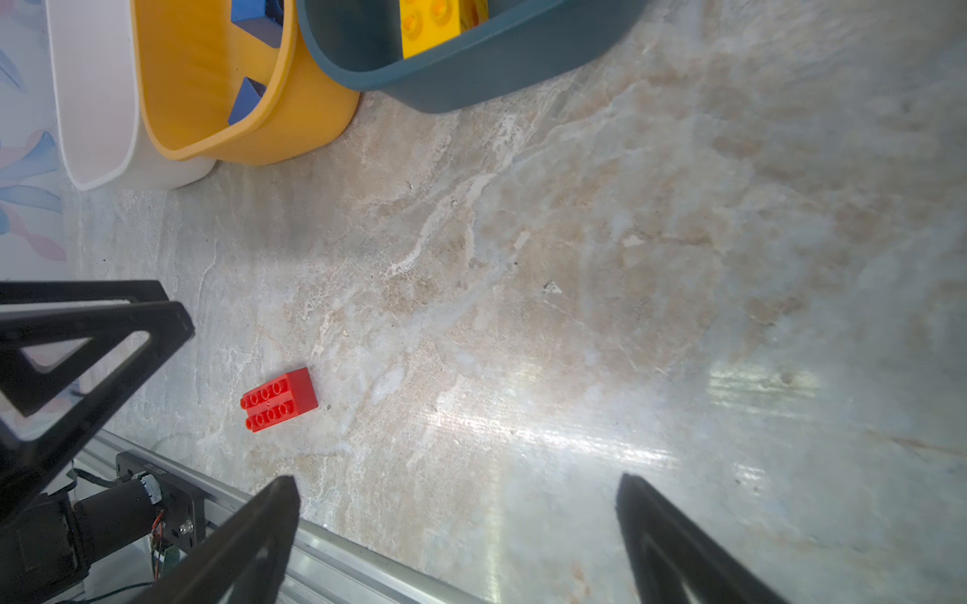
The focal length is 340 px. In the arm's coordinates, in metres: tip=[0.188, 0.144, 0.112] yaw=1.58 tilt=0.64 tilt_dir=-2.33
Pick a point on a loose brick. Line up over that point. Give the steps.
Loose brick: at (278, 400)
Spot straight below the gripper: (544, 393)
Gap right in the image ≈ -0.200 m
Gap up in the image ≈ -0.027 m
Image right, in the arm's axes = (cos(yaw), sin(yaw)) = (cos(1.58), sin(1.58)) = (-0.009, 1.000)
Image up, in the arm's axes = (-sin(yaw), cos(yaw)) = (-1.000, -0.009)
Move = gap right * image right + gap up * image up = -0.200 * (-0.009, 1.000) + (-0.027) * (-1.000, -0.009) = (0.029, -0.200) m
Target = tip + move = (0.188, 0.144) + (0.029, -0.200) = (0.217, -0.056) m
Distance to move = sqrt(0.029^2 + (-0.200)^2) = 0.202 m
Lined up before the move (within 0.02 m)? 0.202 >= 0.02, so no
